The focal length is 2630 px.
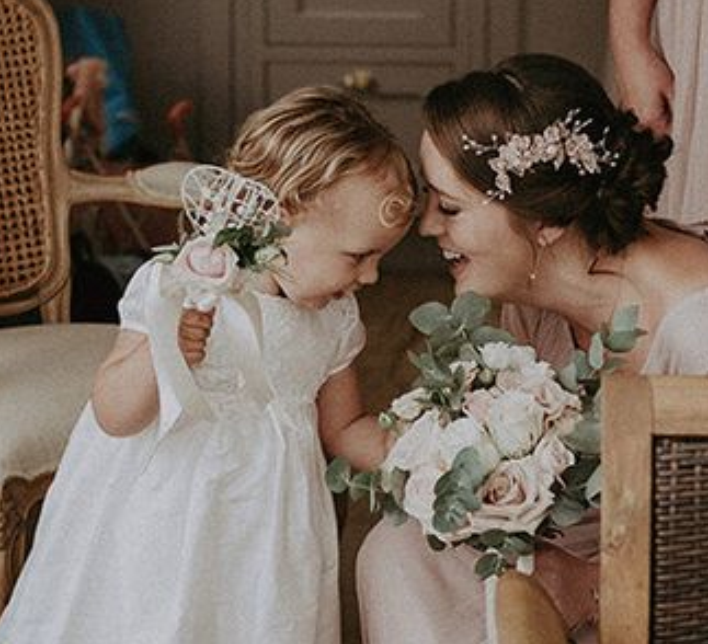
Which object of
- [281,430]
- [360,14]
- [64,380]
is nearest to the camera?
[281,430]

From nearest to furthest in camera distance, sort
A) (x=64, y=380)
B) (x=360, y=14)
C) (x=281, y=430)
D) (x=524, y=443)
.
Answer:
1. (x=524, y=443)
2. (x=281, y=430)
3. (x=64, y=380)
4. (x=360, y=14)

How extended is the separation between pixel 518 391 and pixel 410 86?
4828 millimetres

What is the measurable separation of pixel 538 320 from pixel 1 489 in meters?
0.75

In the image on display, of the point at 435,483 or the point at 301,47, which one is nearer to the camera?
the point at 435,483

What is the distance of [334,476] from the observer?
2.77 metres

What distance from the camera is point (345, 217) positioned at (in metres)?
2.88

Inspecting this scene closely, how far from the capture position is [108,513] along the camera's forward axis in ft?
9.76

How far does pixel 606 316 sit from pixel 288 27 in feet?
14.7

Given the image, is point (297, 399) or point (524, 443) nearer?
point (524, 443)

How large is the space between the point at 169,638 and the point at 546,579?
0.42 metres

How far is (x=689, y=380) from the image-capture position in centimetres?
206

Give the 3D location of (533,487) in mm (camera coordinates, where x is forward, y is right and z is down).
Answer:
(2417, 165, 152)

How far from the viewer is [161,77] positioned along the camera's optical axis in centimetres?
724

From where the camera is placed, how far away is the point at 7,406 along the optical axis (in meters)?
3.43

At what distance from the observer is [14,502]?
3.36 metres

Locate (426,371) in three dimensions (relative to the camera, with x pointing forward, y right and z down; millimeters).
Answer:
(2506, 69, 47)

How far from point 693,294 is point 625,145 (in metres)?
0.17

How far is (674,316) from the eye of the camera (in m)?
2.75

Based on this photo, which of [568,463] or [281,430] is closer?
[568,463]

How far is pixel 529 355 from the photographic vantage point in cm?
248

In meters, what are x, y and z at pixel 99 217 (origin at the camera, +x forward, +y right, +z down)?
(6.61, -0.64, -0.26)

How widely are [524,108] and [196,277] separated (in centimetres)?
39
